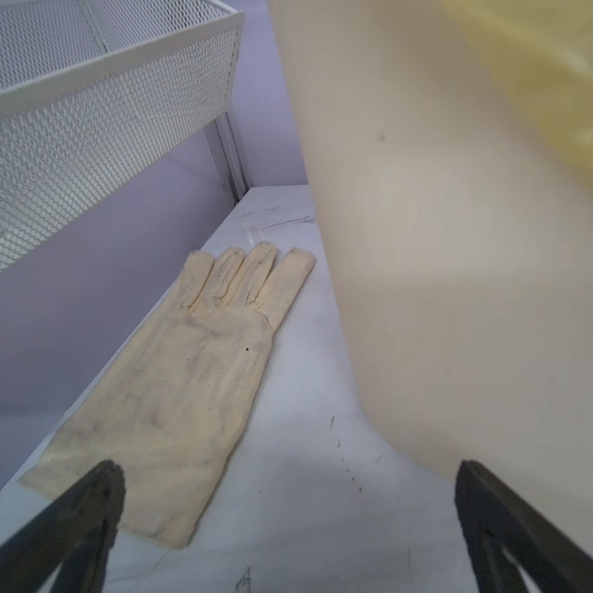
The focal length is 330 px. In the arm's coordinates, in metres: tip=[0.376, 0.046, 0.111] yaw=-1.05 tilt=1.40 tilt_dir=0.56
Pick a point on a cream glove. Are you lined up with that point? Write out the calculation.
Cream glove: pixel (160, 418)
Going straight down, the gripper lands at: (331, 589)
Error right in the image ≈ -0.103 m
Error up in the image ≈ 0.086 m
Image right, in the arm's axes = (cos(yaw), sin(yaw)) = (cos(-1.05), sin(-1.05)) = (0.498, -0.867)
Image up, in the arm's axes = (-sin(yaw), cos(yaw)) = (0.867, 0.498)
Move = error right × image right + error up × image up = -0.103 × (0.498, -0.867) + 0.086 × (0.867, 0.498) = (0.023, 0.132) m
New position = tip + move = (0.376, 0.046) + (0.023, 0.132) = (0.399, 0.178) m
Distance to move = √(0.023² + 0.132²) = 0.134 m
Lined up (within 0.02 m)? 0.134 ≥ 0.02, so no
